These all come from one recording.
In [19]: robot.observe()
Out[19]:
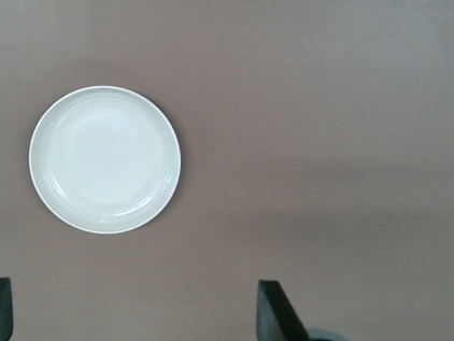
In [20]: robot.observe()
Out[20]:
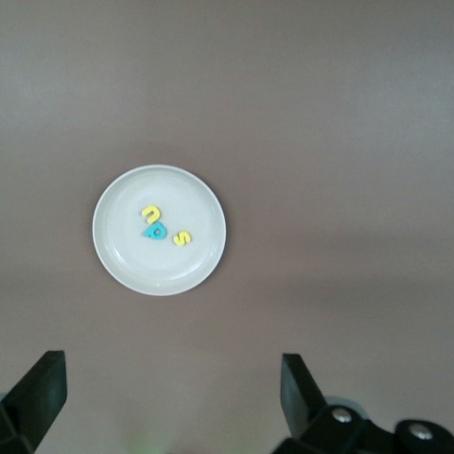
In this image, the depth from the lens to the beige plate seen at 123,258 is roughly 22.3 inches.
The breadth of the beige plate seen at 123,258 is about 7.8 inches.
